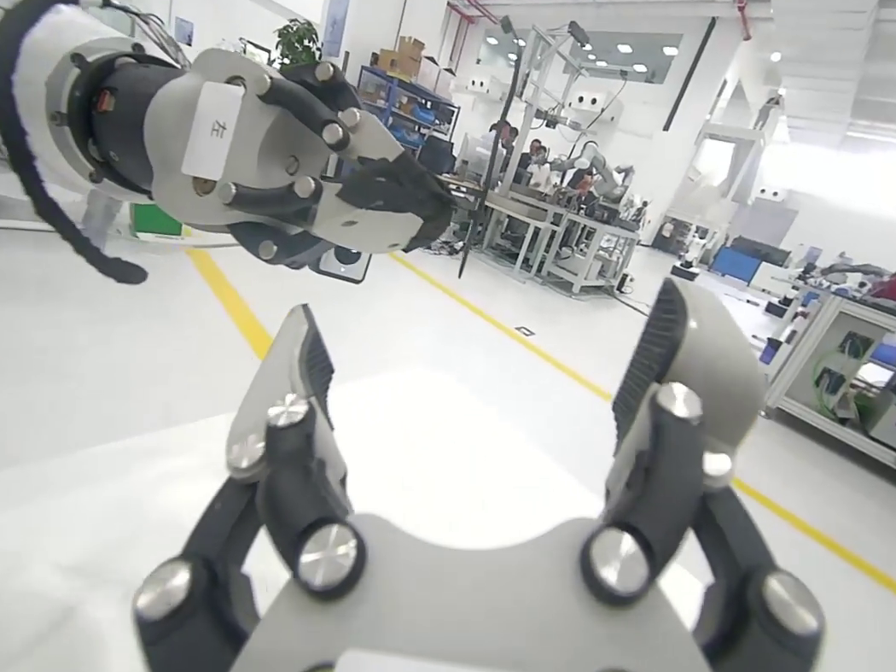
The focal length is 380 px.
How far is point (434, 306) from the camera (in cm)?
268.4
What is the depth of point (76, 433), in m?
1.053
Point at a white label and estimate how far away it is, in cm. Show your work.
Pixel: (222, 101)
Edge pixels: (200, 177), (225, 84)
Apparent size = √((225 - 200)² + (177 - 84)²) = 96 px
True size ≈ 3.8 cm
Depth = focal length × true size / apparent size = 380 × 3.8 / 96 = 15.0 cm
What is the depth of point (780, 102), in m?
5.951
